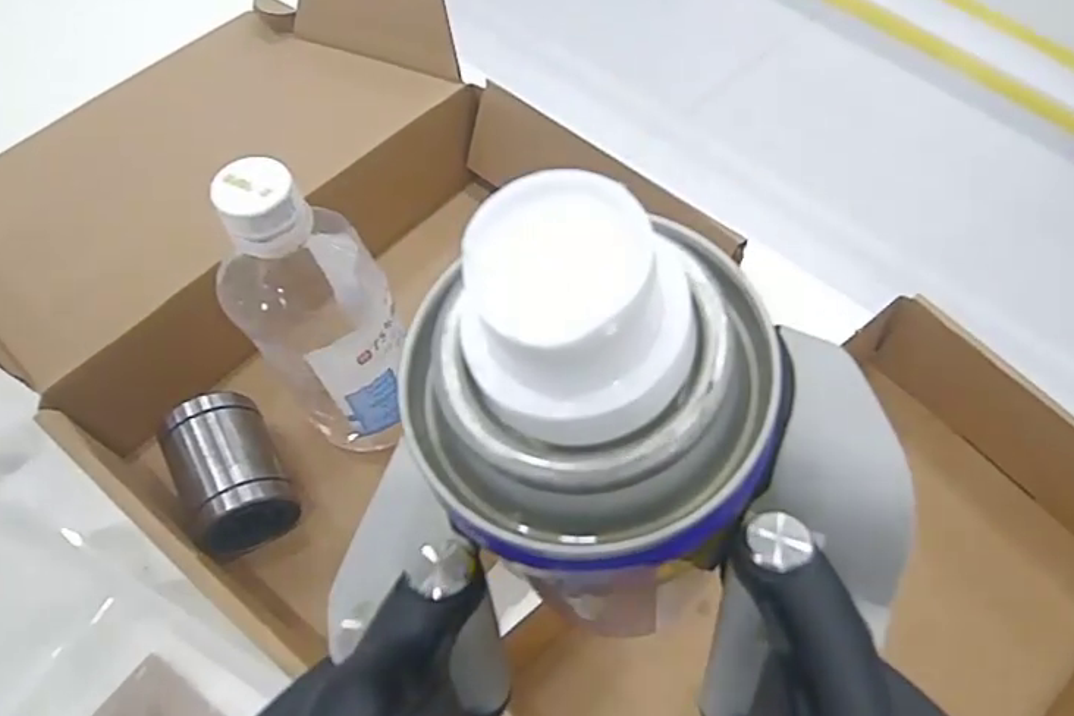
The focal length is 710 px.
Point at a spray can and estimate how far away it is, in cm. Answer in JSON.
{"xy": [586, 369], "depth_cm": 6.5}
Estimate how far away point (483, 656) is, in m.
0.094
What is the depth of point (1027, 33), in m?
1.851
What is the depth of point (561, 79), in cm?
174.2
